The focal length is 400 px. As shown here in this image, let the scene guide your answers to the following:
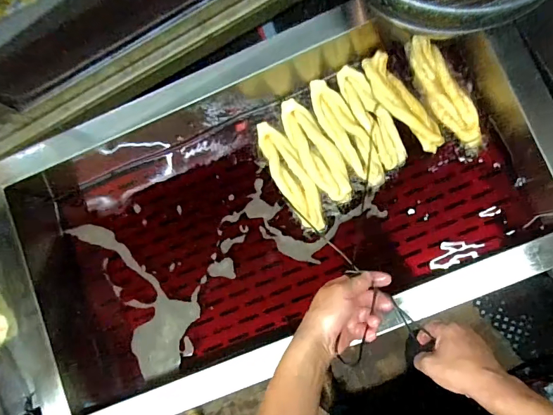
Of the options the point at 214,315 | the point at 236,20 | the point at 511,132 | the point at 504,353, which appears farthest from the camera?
the point at 504,353

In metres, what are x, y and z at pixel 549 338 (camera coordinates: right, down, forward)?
(0.805, 0.386, 1.080)

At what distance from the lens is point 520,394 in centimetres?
38.5

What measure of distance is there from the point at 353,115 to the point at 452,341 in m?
0.462

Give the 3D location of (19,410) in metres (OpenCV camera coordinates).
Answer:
(-0.453, 0.363, 0.746)

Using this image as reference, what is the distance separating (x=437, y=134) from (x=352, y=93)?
18.0cm

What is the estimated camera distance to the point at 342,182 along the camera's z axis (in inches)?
29.77

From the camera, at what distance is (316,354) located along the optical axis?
42.9 centimetres

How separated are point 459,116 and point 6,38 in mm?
774

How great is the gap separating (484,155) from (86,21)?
74.8cm

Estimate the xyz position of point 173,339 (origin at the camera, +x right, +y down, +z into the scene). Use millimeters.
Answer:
(-193, 253, 777)

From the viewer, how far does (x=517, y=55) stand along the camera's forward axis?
0.622m

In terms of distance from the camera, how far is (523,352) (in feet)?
3.659

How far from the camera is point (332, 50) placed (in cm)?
79.5

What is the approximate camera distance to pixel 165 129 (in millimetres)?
832

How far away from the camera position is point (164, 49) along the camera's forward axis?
0.852m

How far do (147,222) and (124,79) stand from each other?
0.287 metres

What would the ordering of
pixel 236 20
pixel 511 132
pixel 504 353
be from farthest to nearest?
pixel 504 353 > pixel 236 20 > pixel 511 132

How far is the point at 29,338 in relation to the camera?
72.9 centimetres

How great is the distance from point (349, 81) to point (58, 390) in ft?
2.450

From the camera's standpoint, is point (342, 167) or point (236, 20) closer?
point (342, 167)

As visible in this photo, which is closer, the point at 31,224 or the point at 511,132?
the point at 511,132

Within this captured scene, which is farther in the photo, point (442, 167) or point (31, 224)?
point (31, 224)
